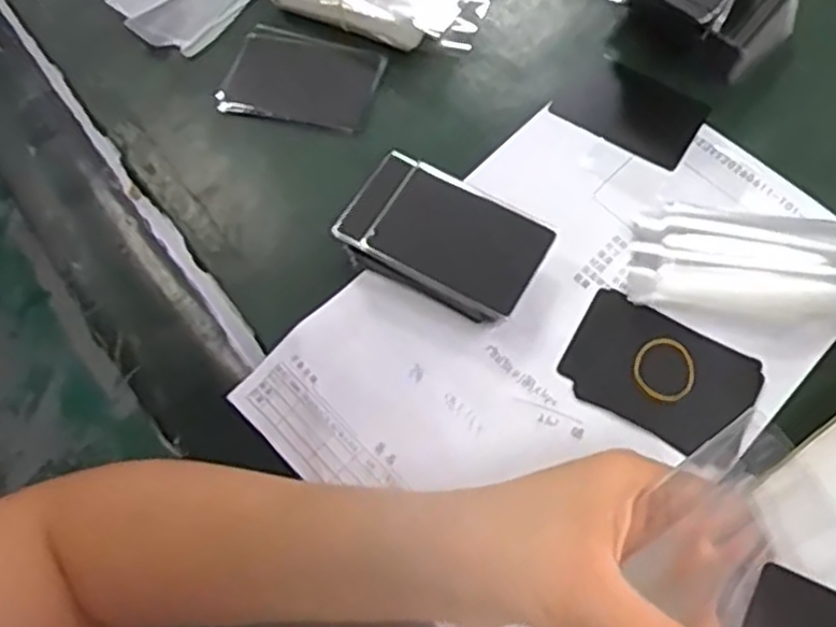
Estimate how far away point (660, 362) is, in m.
0.399
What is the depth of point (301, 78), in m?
0.481
